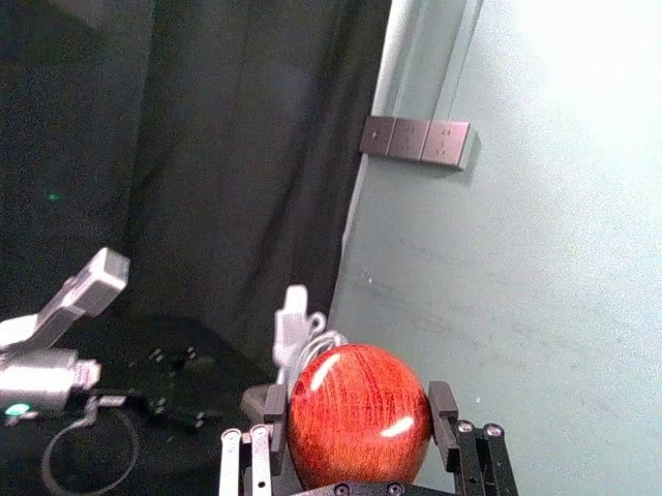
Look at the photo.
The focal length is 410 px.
Report the depth value at the point at (x=209, y=65).
A: 76.0 cm
B: 52.4 cm

A

Quick one: how much further out is the point at (x=525, y=361) than the point at (x=133, y=423)?
A: 41.0 cm
B: 10.9 cm
C: 5.6 cm
D: 21.2 cm

D

how far away is the point at (x=340, y=474) from the point at (x=25, y=103)
A: 192.1 cm
B: 119.8 cm
C: 74.7 cm

C

Is the point at (x=137, y=398) located more distant from the camera compared to the point at (x=340, y=474)?
A: No
B: Yes

B

How far does the point at (x=133, y=423) sit from the point at (x=525, y=361)?
A: 44.8 cm
B: 64.5 cm

B

